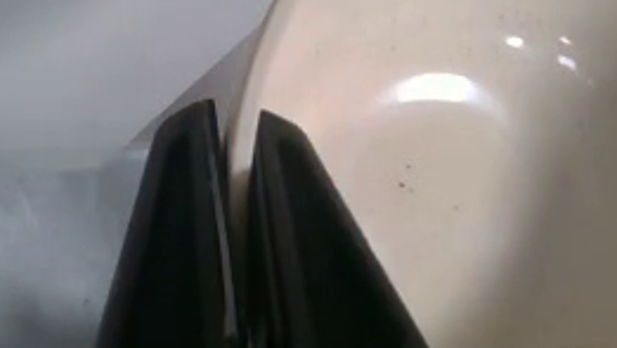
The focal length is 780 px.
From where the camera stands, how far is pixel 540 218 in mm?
194

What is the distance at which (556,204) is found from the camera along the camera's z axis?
195mm

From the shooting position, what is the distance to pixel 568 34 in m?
0.189

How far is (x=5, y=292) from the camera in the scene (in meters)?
0.729

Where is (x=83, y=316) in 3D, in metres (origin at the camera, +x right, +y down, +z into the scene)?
(-0.231, 0.146, 0.767)

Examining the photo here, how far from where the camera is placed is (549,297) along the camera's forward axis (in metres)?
0.192

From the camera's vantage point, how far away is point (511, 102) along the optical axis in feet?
0.630

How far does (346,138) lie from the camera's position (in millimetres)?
173

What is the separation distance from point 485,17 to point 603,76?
0.109 feet

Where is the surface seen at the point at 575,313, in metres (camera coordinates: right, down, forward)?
(0.060, 0.032, 0.190)

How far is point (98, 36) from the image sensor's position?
0.387 meters

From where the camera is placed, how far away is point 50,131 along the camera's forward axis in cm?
55.9

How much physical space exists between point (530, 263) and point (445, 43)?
5.6 centimetres

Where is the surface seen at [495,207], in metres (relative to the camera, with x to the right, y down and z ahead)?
(0.043, 0.008, 0.192)

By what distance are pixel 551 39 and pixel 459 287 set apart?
0.200ft

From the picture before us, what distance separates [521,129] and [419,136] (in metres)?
0.027

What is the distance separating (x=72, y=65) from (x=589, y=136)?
30.9cm

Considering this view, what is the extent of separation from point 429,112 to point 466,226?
0.093 ft
